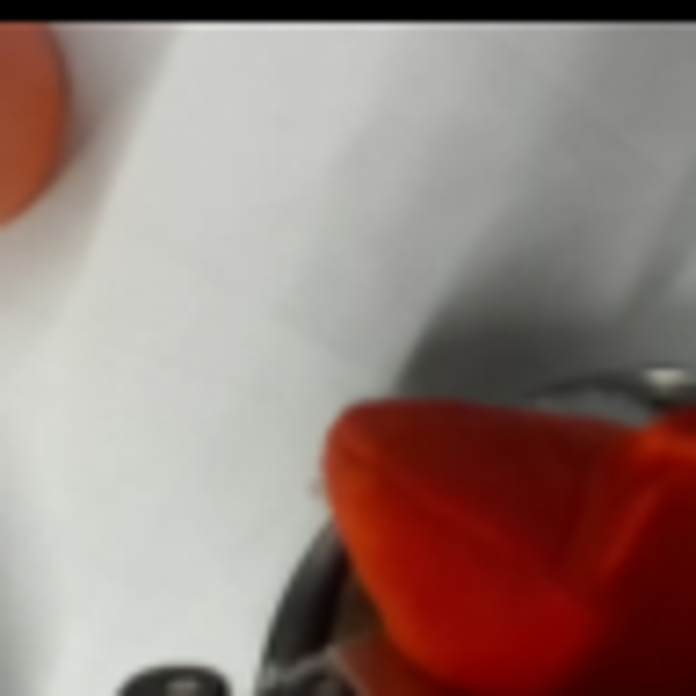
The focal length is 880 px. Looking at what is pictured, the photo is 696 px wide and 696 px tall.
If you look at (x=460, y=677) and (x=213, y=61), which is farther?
(x=213, y=61)

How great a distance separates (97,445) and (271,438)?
39 mm

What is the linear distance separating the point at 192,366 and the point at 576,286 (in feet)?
0.270

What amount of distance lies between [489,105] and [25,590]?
14.8cm

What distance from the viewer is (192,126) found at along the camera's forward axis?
0.189 m

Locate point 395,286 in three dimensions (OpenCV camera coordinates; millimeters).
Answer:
(10, -12, 185)

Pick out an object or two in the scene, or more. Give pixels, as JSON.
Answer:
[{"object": "potato", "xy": [569, 590]}]

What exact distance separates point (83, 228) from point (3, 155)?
3.0 centimetres

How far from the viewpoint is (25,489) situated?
0.657 ft

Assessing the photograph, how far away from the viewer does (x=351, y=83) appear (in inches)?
7.23

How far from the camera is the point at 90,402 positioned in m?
0.197

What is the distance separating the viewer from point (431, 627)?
0.106m

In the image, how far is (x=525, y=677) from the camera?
0.326ft

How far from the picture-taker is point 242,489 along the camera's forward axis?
7.59 inches

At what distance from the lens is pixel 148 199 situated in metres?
0.191

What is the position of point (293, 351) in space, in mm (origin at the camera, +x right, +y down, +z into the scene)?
(-11, 1, 189)

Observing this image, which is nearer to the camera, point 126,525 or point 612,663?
point 612,663
